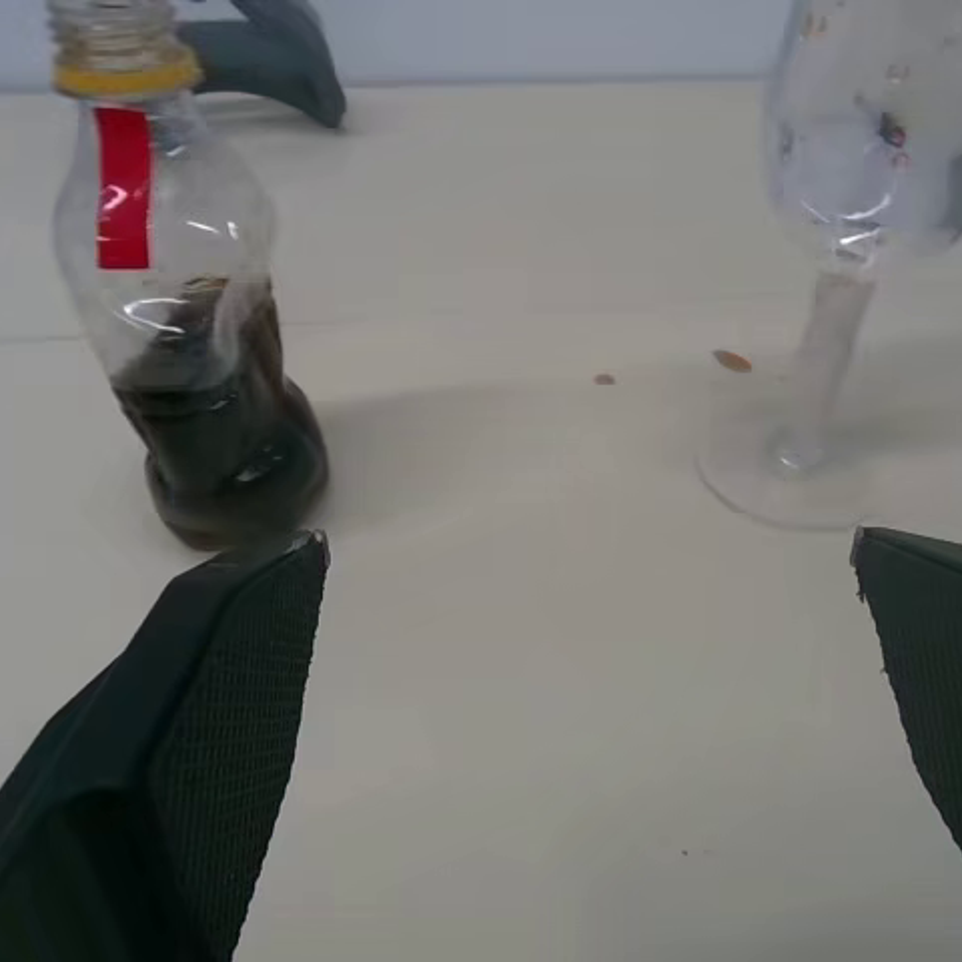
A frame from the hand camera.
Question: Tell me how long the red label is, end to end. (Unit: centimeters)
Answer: Roughly 3.7 cm.

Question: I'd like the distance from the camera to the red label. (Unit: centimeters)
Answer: Roughly 18.4 cm.

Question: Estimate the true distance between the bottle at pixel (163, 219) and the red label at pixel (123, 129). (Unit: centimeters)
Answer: Roughly 2.1 cm.

